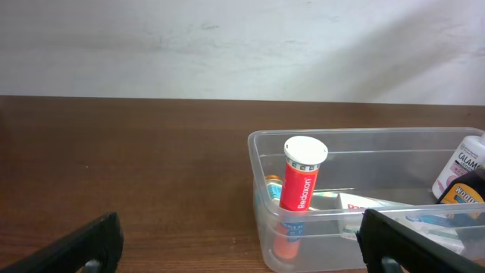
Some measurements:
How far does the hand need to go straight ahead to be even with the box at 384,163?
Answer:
8.6 inches.
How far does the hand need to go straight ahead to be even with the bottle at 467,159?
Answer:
7.4 inches.
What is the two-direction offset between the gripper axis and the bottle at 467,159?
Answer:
Right by 10.9 inches; down by 3.4 inches.
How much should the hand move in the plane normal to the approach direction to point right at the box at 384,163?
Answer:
Right by 7.7 inches; down by 4.3 inches.
